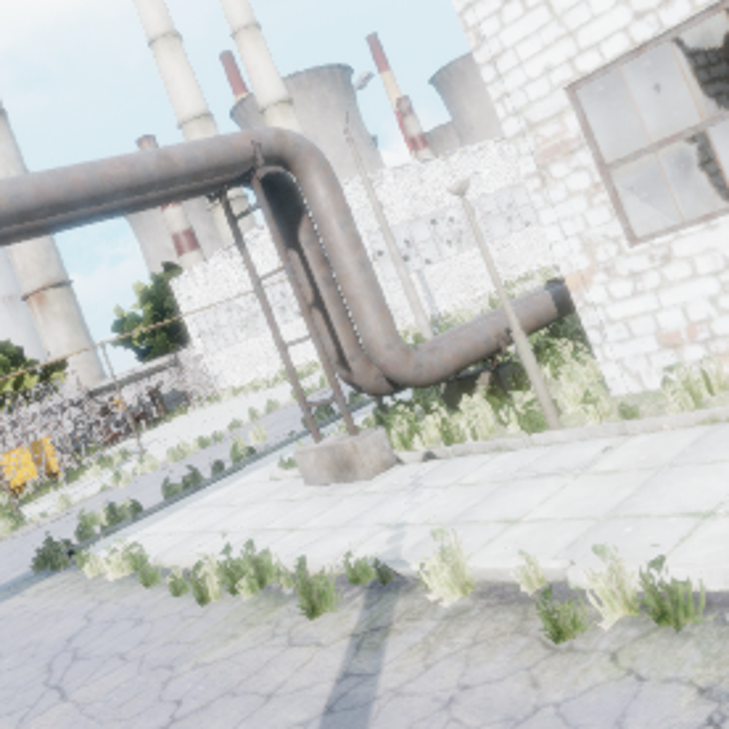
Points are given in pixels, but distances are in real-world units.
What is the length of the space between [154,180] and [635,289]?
251 inches

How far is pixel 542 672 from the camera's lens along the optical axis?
5189 mm

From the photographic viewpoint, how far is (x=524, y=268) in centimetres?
4508

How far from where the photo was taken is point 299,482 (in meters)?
14.3

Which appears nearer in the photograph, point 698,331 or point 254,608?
point 254,608

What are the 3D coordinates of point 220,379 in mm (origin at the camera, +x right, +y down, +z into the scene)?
(-8725, 487, 52388)

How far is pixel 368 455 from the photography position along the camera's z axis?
483 inches

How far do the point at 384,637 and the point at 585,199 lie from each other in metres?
6.14

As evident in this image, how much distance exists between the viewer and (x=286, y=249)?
13714 mm

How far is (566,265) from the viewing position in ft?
36.0

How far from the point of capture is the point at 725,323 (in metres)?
9.59

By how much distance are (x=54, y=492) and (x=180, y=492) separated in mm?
15107

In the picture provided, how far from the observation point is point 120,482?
24.4 m

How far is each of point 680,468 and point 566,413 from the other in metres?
3.84

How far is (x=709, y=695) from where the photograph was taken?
4.31m

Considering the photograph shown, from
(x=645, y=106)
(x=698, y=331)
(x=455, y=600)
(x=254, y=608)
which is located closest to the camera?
(x=455, y=600)

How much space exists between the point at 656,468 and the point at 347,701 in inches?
141

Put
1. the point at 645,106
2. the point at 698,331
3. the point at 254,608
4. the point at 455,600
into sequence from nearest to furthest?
the point at 455,600
the point at 254,608
the point at 698,331
the point at 645,106

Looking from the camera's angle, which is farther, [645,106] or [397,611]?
[645,106]

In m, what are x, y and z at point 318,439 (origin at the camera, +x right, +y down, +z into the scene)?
(-0.70, 1.06, 13.38)

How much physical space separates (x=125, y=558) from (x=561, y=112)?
8.65m

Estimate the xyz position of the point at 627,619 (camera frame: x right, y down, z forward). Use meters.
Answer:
(1.61, 1.51, 5.37)

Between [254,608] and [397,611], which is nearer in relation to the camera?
[397,611]
